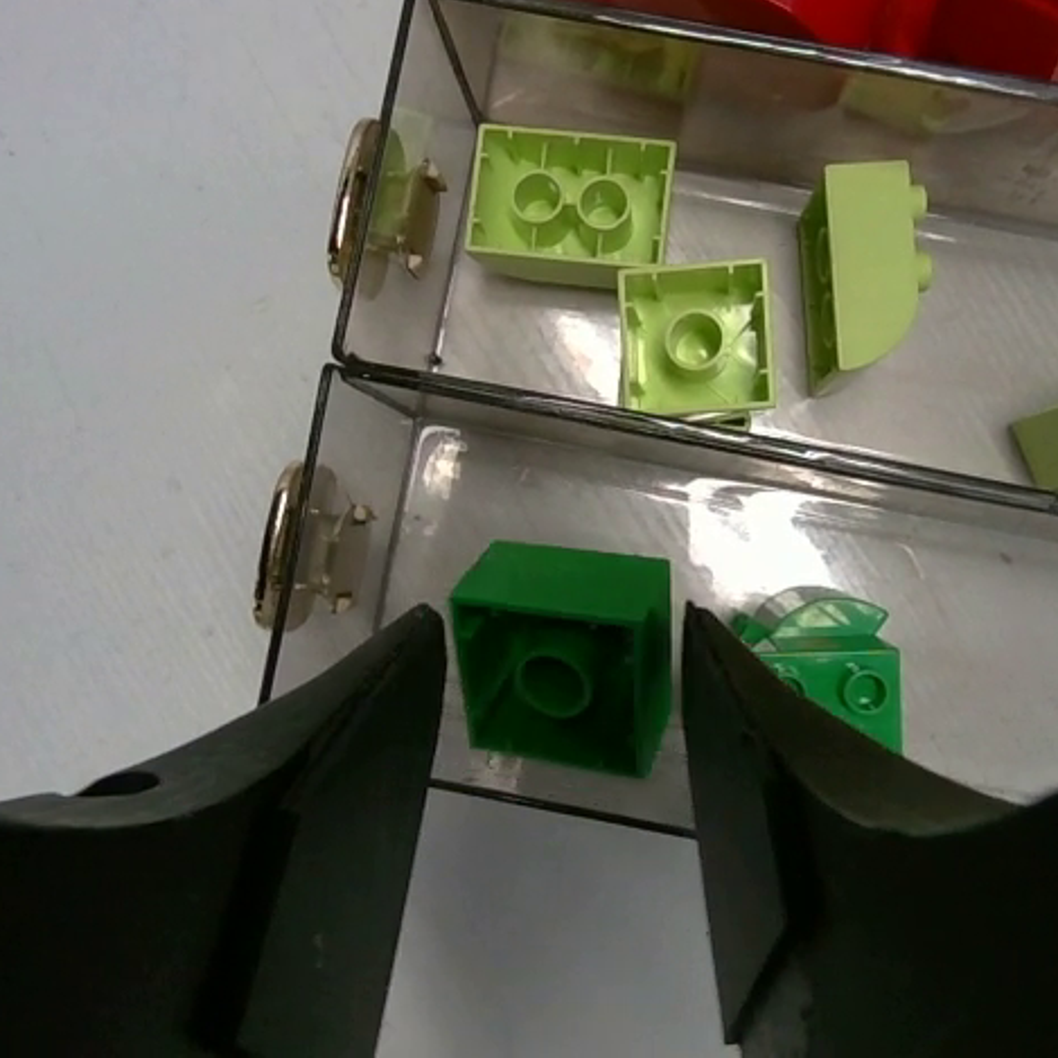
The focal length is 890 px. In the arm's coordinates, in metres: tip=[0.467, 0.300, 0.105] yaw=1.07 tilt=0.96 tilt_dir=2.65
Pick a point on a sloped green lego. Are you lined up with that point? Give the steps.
Sloped green lego: pixel (560, 630)
Where the gripper would land if lowered straight down: (561, 628)
Error right in the picture ≈ -0.001 m
Error up in the picture ≈ 0.000 m
Picture right, in the arm's axes = (cos(yaw), sin(yaw)) = (cos(1.07), sin(1.07)) = (0.480, 0.877)
Picture up, in the arm's axes = (-sin(yaw), cos(yaw)) = (-0.877, 0.480)
Move = error right × picture right + error up × picture up = -0.001 × (0.480, 0.877) + 0.000 × (-0.877, 0.480) = (0.000, -0.001) m
Goal = tip + move = (0.467, 0.300) + (0.000, -0.001) = (0.467, 0.299) m
Length of the move = √(0.000² + (-0.001)²) = 0.001 m
Lined up (within 0.02 m)? 0.001 < 0.02, so yes
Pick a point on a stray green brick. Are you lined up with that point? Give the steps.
Stray green brick: pixel (865, 269)
Where the gripper would land if lowered straight down: (561, 628)
Error right in the picture ≈ 0.064 m
Error up in the picture ≈ 0.078 m
Picture right, in the arm's axes = (cos(yaw), sin(yaw)) = (cos(1.07), sin(1.07)) = (0.480, 0.877)
Picture up, in the arm's axes = (-sin(yaw), cos(yaw)) = (-0.877, 0.480)
Move = error right × picture right + error up × picture up = 0.064 × (0.480, 0.877) + 0.078 × (-0.877, 0.480) = (-0.038, 0.094) m
Goal = tip + move = (0.467, 0.300) + (-0.038, 0.094) = (0.429, 0.394) m
Length of the move = √((-0.038)² + 0.094²) = 0.101 m
Lined up (within 0.02 m)? 0.101 ≥ 0.02, so no
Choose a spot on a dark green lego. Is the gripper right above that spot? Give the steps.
Dark green lego: pixel (815, 635)
Where the gripper would land if lowered straight down: (561, 628)
Error right in the picture ≈ 0.052 m
Error up in the picture ≈ -0.003 m
Picture right, in the arm's axes = (cos(yaw), sin(yaw)) = (cos(1.07), sin(1.07)) = (0.480, 0.877)
Picture up, in the arm's axes = (-sin(yaw), cos(yaw)) = (-0.877, 0.480)
Move = error right × picture right + error up × picture up = 0.052 × (0.480, 0.877) + (-0.003) × (-0.877, 0.480) = (0.028, 0.044) m
Goal = tip + move = (0.467, 0.300) + (0.028, 0.044) = (0.495, 0.344) m
Length of the move = √(0.028² + 0.044²) = 0.052 m
Lined up (within 0.02 m)? 0.052 ≥ 0.02, so no
